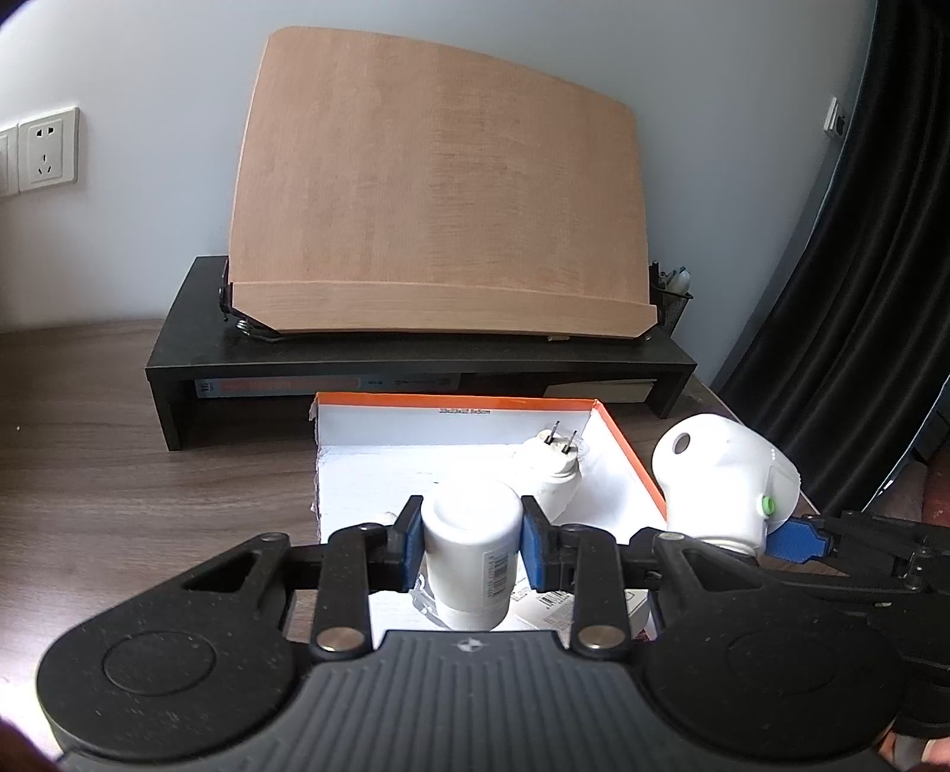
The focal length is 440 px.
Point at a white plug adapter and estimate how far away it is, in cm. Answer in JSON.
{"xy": [556, 470], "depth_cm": 27.2}
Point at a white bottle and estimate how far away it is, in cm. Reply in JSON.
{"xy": [469, 553], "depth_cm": 12.4}
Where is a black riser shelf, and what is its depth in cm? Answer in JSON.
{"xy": [416, 357], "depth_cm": 31.1}
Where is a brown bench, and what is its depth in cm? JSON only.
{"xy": [149, 475], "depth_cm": 25.8}
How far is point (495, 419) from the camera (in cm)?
35.0
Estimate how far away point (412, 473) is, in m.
0.32
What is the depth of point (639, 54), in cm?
38.5
